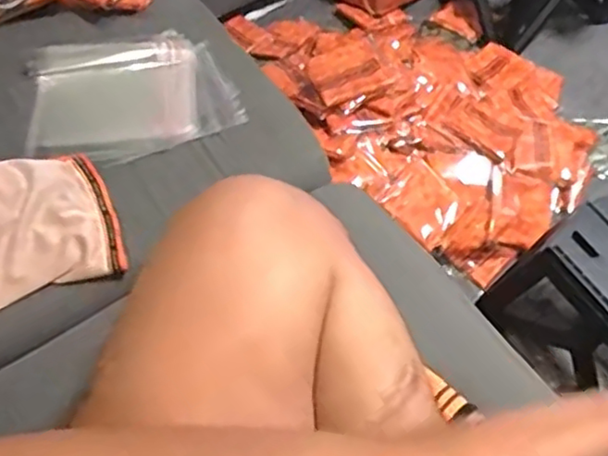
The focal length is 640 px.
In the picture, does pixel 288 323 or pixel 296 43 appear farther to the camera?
pixel 296 43

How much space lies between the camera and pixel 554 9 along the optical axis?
1.382m

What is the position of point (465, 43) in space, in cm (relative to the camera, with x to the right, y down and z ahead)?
(36.3, -41.3, 141.6)

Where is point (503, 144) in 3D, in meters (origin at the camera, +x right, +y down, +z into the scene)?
(0.360, -0.150, 1.141)

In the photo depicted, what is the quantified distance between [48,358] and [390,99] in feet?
2.322

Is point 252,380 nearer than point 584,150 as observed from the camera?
Yes

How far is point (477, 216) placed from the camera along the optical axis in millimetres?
1095

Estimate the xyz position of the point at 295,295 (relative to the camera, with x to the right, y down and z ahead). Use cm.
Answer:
(-0.6, 4.7, 45.0)

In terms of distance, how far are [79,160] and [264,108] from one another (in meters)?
0.227

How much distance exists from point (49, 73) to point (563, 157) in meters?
0.876

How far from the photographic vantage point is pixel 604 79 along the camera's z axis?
1.419 metres

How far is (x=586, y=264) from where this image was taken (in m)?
0.855

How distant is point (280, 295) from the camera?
446 millimetres

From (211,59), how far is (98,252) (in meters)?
0.322

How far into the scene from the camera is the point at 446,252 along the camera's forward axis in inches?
43.19

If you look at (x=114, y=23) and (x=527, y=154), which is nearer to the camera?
(x=114, y=23)

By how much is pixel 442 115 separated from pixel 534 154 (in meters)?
0.180

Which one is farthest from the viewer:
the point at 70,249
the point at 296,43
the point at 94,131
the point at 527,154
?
the point at 296,43

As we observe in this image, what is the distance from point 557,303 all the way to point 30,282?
2.715 ft

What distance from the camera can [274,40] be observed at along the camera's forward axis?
1.388 m

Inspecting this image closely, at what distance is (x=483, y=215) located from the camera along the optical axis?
109.7 centimetres

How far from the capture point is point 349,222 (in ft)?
2.398

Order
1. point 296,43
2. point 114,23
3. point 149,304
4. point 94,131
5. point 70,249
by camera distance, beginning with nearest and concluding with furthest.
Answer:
point 149,304 → point 70,249 → point 94,131 → point 114,23 → point 296,43
